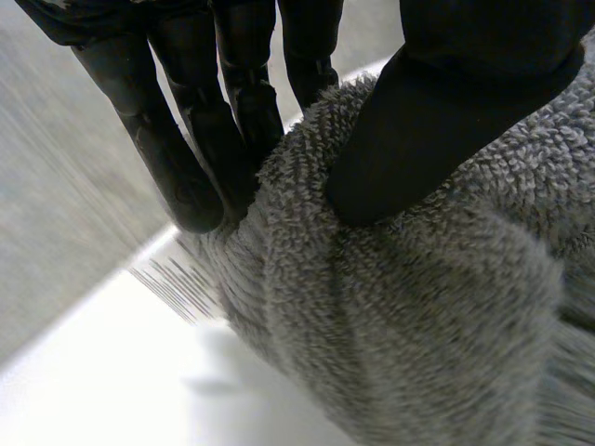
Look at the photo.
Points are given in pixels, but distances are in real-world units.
The distance separating the spot at pixel (x=114, y=325) and the spot at pixel (x=68, y=425) is roughly 11.4 cm.
Between the spot at pixel (x=68, y=425) and the spot at pixel (x=342, y=51), the one more in the foreground is the spot at pixel (x=68, y=425).
The vector from the spot at pixel (x=106, y=381) to the spot at pixel (x=54, y=295) has a length of 20.3 cm.
Depth-wise, of the spot at pixel (x=106, y=381) and the spot at pixel (x=54, y=295), the nearer is the spot at pixel (x=106, y=381).
Going straight from the spot at pixel (x=342, y=51) to the spot at pixel (x=111, y=364) covers 84.9 cm.
